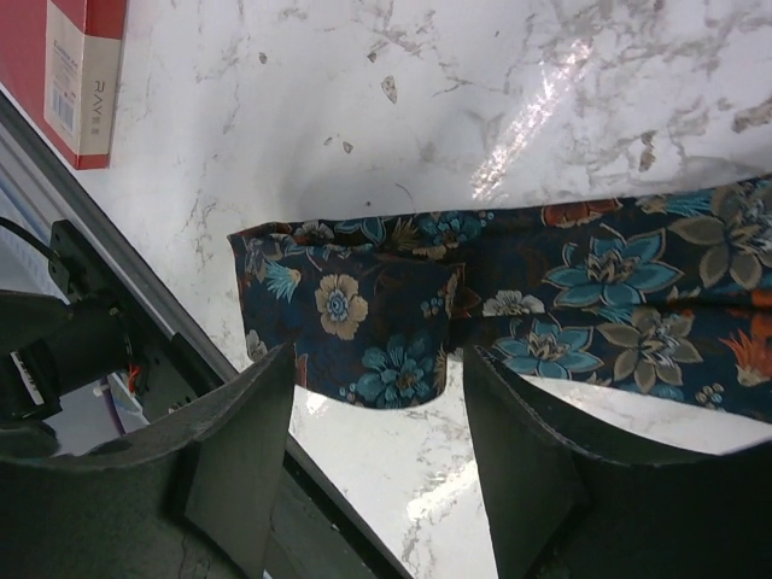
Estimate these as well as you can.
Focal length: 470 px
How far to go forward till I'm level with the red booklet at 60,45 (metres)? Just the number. 0.217
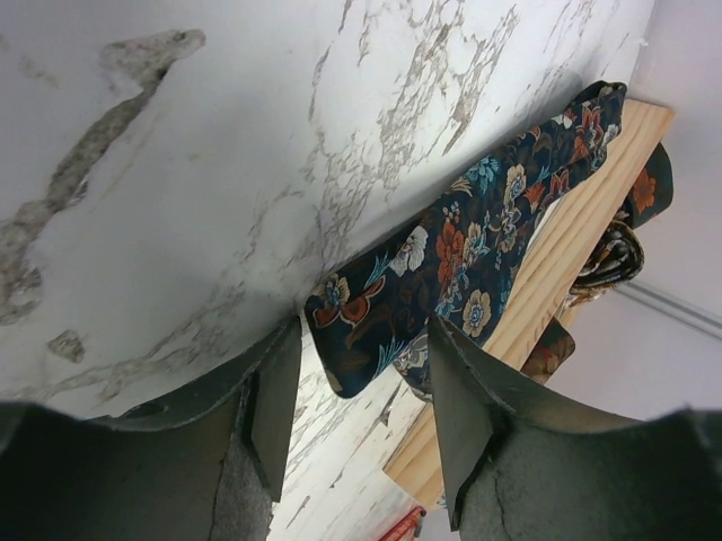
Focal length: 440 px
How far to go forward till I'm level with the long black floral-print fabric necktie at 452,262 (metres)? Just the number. 0.034
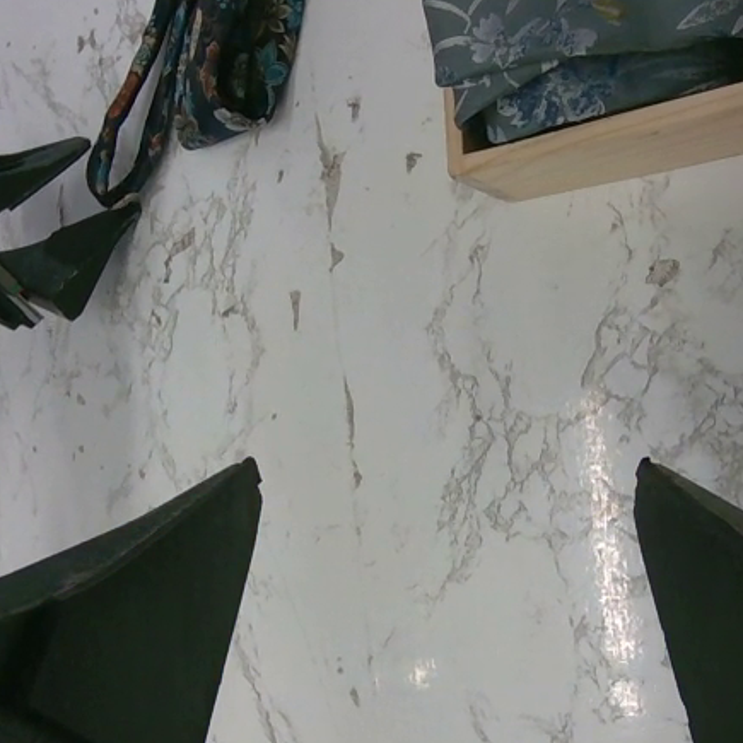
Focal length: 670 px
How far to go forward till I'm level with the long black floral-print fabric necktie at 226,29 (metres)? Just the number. 0.261
